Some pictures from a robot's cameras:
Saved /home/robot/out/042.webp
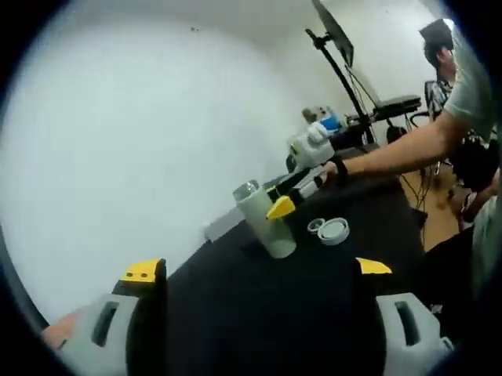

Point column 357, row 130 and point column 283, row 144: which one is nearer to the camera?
point column 357, row 130

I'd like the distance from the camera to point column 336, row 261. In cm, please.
approximately 22.6 cm

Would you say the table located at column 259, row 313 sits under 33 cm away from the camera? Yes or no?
yes

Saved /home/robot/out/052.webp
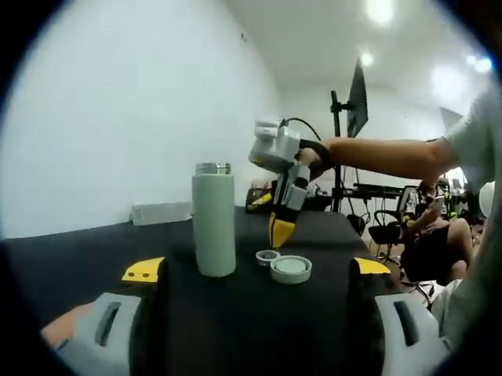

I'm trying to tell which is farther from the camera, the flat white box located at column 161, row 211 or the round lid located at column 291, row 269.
the flat white box

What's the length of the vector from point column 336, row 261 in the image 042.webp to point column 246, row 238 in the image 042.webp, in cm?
approximately 30.6 cm

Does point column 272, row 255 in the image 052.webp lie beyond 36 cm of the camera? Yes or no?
no

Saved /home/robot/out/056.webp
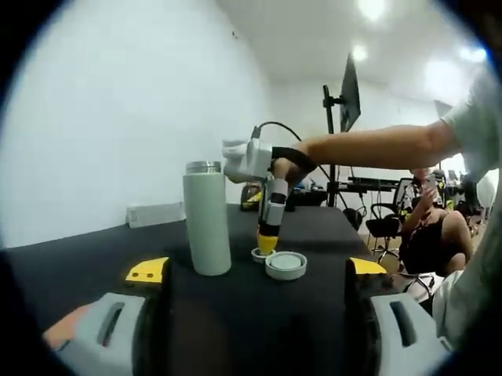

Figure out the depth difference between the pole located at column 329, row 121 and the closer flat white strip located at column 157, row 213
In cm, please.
approximately 42.4 cm

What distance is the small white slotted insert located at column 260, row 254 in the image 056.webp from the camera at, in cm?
approximately 25.9 cm

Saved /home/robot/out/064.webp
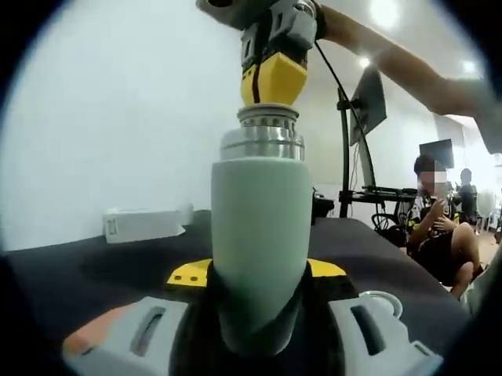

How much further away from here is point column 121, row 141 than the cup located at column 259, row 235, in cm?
approximately 25.7 cm

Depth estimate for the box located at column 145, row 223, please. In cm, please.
approximately 29.6 cm

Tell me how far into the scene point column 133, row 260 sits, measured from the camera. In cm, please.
approximately 20.4 cm

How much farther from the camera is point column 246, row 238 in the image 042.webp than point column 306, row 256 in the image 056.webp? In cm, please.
22.0 cm

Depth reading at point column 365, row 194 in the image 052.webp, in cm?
approximately 65.3 cm

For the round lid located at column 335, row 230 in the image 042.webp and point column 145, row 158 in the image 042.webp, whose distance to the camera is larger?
point column 145, row 158 in the image 042.webp

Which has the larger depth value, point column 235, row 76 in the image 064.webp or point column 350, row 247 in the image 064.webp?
point column 235, row 76 in the image 064.webp

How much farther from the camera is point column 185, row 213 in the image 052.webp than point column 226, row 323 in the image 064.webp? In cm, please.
42.0 cm

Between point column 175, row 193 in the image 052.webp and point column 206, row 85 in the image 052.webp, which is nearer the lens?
point column 175, row 193 in the image 052.webp

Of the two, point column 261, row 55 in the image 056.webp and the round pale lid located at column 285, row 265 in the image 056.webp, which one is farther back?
point column 261, row 55 in the image 056.webp

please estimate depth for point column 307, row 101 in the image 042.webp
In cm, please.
approximately 209.8 cm

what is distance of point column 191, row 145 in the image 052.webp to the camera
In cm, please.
approximately 75.0 cm

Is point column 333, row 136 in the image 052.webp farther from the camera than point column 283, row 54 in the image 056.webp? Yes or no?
yes

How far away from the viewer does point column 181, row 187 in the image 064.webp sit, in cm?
approximately 60.4 cm

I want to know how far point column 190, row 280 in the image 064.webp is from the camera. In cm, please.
approximately 7.5 cm

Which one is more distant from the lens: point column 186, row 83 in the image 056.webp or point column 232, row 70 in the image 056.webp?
point column 232, row 70 in the image 056.webp

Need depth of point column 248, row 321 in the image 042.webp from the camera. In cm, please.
approximately 20.1 cm

